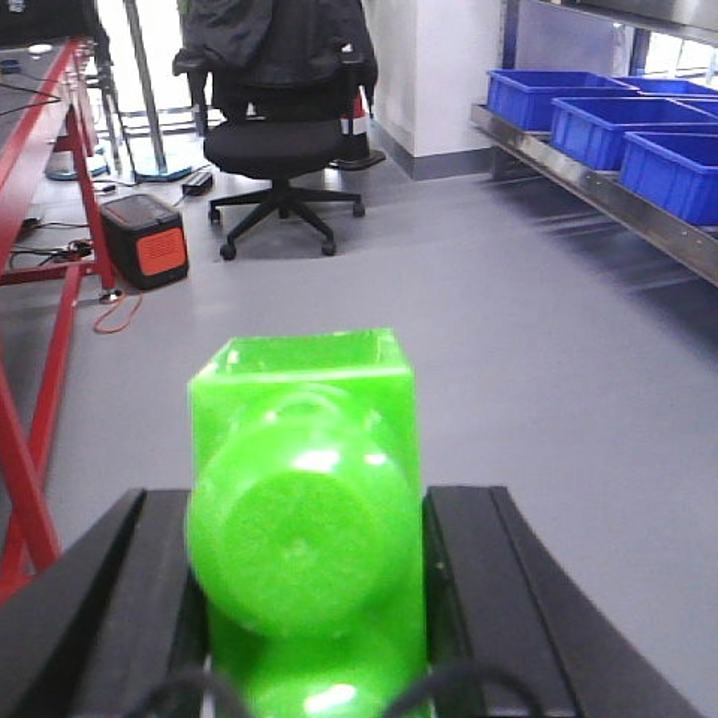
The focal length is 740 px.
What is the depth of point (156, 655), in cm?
8.1
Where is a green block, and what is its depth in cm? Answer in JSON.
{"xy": [299, 450], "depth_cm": 8.8}
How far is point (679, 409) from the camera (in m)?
1.891
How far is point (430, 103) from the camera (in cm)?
318.6
